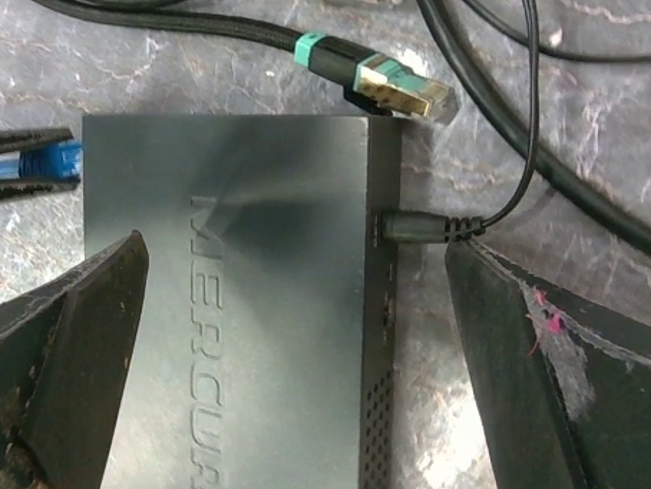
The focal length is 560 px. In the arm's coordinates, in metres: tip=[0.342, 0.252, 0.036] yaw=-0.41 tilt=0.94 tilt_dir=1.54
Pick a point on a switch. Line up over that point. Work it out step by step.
Switch: at (235, 260)
Going straight down, the gripper lands at: (297, 253)
Error right in the picture ≈ -0.019 m
Error up in the picture ≈ -0.004 m
Picture right, in the arm's axes = (cos(yaw), sin(yaw)) = (cos(-0.41), sin(-0.41)) = (0.917, -0.399)
Picture up, in the arm's axes = (-sin(yaw), cos(yaw)) = (0.399, 0.917)
Move = error right × picture right + error up × picture up = -0.019 × (0.917, -0.399) + (-0.004) × (0.399, 0.917) = (-0.019, 0.004) m
New position = tip + move = (0.342, 0.252) + (-0.019, 0.004) = (0.323, 0.256) m
Distance to move = √((-0.019)² + 0.004²) = 0.019 m
Lined up before moving (within 0.02 m)? 0.019 < 0.02, so yes
